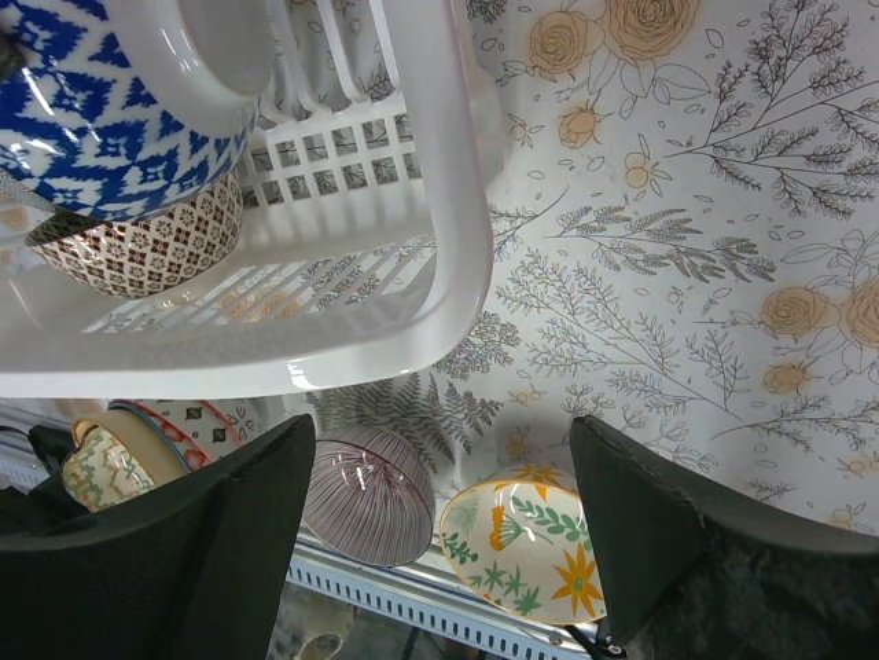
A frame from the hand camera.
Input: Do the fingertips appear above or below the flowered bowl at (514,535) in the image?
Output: Above
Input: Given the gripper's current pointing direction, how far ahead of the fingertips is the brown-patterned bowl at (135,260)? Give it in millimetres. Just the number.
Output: 116
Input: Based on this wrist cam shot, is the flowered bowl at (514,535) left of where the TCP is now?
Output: Nope
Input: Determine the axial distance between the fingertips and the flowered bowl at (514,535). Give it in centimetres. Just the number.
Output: 5.9
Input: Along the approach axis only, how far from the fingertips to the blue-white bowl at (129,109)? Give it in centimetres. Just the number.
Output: 6.7
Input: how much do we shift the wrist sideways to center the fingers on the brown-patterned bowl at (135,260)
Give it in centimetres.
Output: 15.3 left
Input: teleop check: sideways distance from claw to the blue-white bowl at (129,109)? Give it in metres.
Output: 0.091 left
